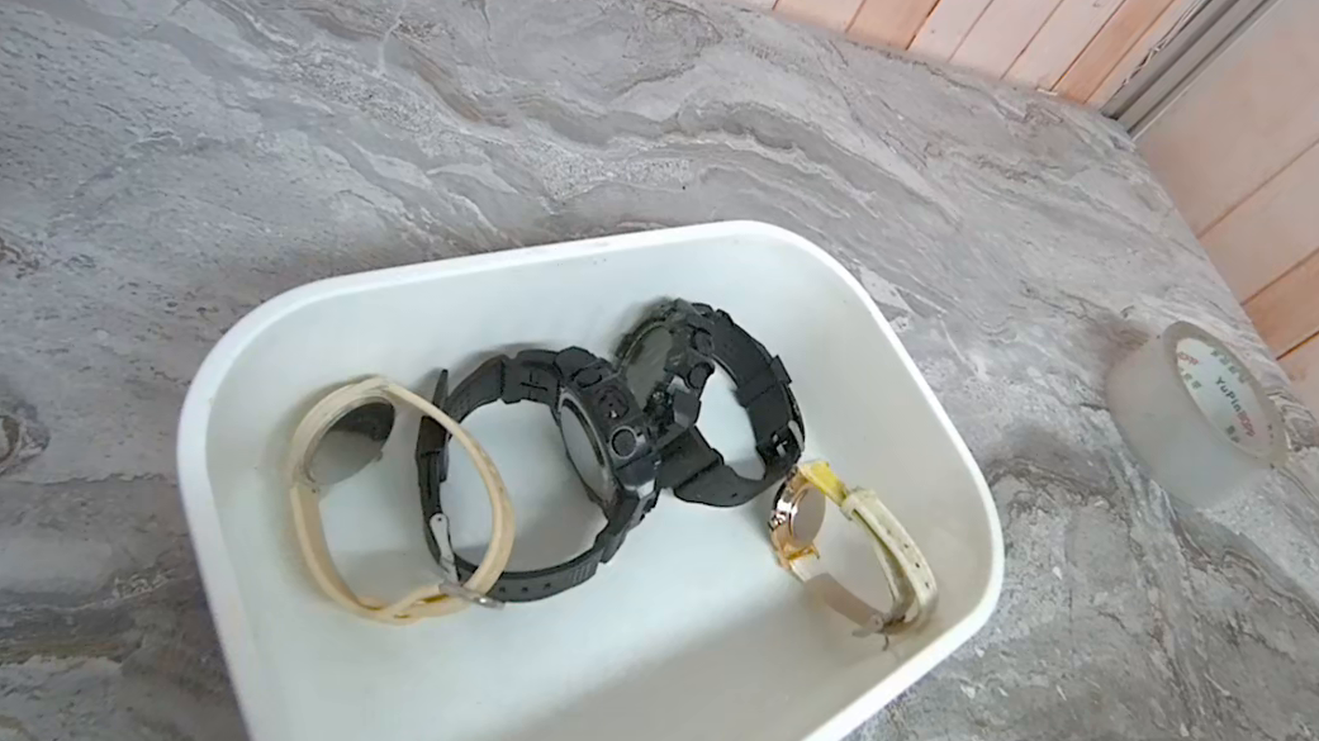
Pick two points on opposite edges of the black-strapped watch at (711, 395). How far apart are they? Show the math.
Physical size ≈ 7.3 cm
Edges: (679, 300), (748, 501)
Size in pixels = sqrt((748 - 679)^2 + (501 - 300)^2) = 213 px
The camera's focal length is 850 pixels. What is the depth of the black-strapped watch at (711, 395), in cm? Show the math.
Depth = focal length * physical size / size in pixels = 850 * 7.3 / 213 = 29.1 cm
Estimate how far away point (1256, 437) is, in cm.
48.4
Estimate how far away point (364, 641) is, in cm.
24.5
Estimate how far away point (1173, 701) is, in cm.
40.0
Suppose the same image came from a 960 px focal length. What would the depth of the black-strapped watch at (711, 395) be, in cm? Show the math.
Depth = focal length * physical size / size in pixels = 960 * 7.3 / 213 = 32.9 cm
